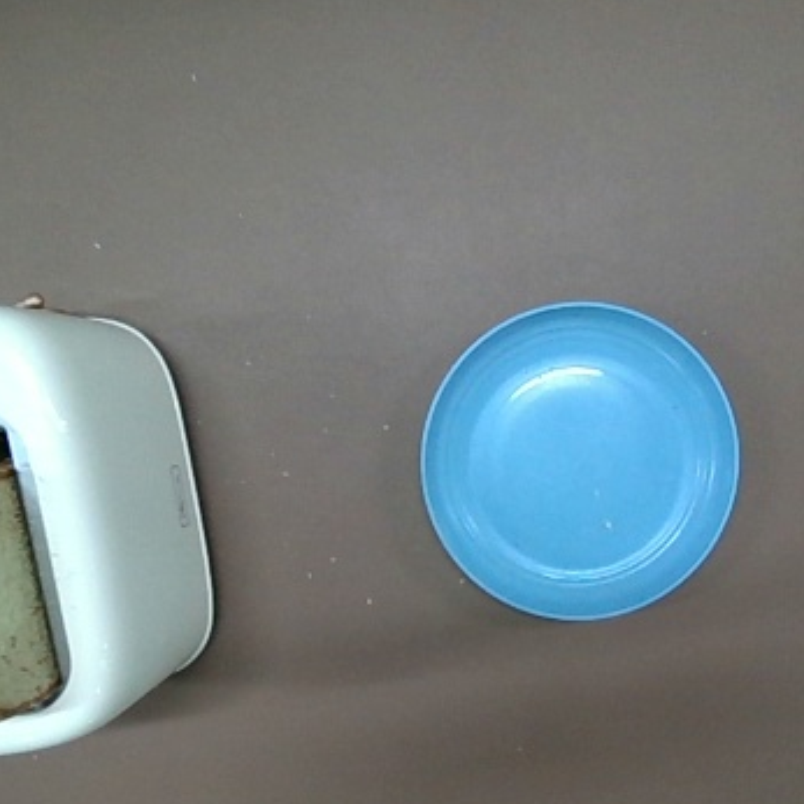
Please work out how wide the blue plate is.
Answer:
19.6 centimetres
